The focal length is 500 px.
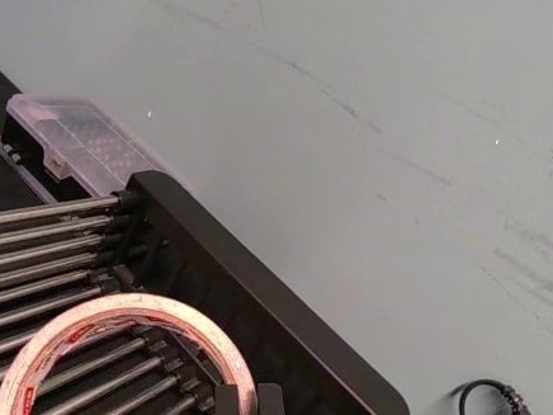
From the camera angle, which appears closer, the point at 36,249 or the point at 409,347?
the point at 36,249

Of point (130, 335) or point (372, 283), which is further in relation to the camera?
point (372, 283)

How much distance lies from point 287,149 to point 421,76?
105 mm

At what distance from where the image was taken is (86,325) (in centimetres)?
17.9

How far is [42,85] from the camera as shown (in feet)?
1.71

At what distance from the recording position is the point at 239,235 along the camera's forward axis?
414 mm

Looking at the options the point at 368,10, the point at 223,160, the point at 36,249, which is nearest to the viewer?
the point at 36,249

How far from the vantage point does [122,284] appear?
13.19 inches

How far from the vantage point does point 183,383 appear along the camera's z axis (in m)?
0.29

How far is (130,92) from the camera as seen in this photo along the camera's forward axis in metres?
0.46

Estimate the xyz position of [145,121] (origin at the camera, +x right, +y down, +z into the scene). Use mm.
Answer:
(-119, -78, 451)

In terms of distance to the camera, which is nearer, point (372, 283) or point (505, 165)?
point (505, 165)

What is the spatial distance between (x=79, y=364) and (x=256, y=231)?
18.0 cm

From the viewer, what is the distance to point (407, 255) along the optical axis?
1.122ft

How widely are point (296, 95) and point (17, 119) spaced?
22.7 cm

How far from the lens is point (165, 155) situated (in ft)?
1.46

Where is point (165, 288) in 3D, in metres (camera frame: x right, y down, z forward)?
(-0.072, 0.053, 0.316)

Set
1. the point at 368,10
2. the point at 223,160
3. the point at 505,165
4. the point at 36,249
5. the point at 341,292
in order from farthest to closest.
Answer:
the point at 223,160
the point at 341,292
the point at 368,10
the point at 505,165
the point at 36,249

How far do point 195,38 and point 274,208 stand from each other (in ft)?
0.50

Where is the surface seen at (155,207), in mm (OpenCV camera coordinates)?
(-76, 0, 309)

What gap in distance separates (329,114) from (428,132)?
0.226ft

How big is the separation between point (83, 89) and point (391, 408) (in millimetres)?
409

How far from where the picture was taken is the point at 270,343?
270 mm
